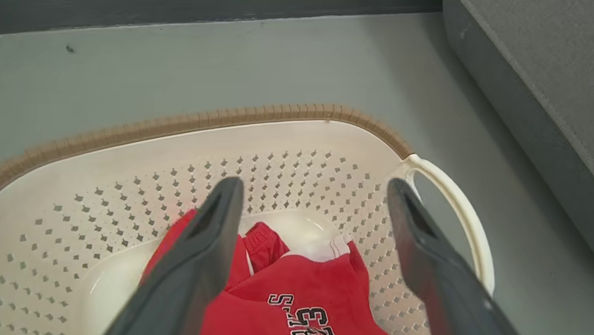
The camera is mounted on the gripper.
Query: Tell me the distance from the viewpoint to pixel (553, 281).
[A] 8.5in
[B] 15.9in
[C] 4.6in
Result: B
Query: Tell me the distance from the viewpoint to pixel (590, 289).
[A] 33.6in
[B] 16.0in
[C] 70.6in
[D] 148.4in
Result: B
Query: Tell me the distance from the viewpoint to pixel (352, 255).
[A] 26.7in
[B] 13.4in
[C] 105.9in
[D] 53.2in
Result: B
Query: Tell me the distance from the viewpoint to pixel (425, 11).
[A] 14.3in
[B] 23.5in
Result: B
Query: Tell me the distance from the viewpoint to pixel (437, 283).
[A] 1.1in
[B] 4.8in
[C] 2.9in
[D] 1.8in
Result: C
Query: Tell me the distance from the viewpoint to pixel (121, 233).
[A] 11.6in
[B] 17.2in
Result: A
